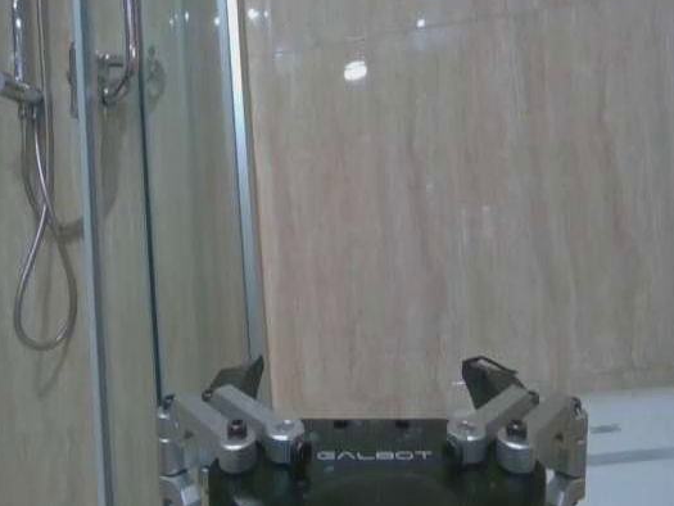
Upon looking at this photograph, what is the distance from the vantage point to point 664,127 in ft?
2.804

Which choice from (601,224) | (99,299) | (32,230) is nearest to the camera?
(99,299)

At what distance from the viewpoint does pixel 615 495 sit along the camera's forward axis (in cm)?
50.2

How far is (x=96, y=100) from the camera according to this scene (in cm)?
51.9

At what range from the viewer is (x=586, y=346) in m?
0.846

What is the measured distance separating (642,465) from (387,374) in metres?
0.454

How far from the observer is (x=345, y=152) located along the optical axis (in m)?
0.925

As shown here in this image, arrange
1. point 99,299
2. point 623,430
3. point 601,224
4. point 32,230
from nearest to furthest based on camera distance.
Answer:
1. point 99,299
2. point 623,430
3. point 601,224
4. point 32,230

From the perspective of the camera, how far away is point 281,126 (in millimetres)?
948

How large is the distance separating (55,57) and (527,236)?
1130 mm

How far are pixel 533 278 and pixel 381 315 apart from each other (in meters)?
0.325

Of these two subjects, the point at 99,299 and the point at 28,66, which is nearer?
the point at 99,299

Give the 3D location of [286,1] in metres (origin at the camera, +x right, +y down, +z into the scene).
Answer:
(-0.117, -0.438, 0.957)

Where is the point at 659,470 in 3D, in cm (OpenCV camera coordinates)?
(41.0, 20.8, 52.1)

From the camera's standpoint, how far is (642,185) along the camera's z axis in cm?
85.6

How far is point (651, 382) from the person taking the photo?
834mm

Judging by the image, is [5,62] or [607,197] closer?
[607,197]

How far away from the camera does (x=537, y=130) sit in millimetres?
886

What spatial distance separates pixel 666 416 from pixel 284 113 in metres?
0.827

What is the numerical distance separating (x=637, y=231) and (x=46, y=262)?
1329mm

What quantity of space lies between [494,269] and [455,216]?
0.386 ft

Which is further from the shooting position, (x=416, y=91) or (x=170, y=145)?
(x=416, y=91)

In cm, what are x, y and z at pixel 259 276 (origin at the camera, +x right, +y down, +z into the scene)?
(-17.1, 3.8, 93.1)
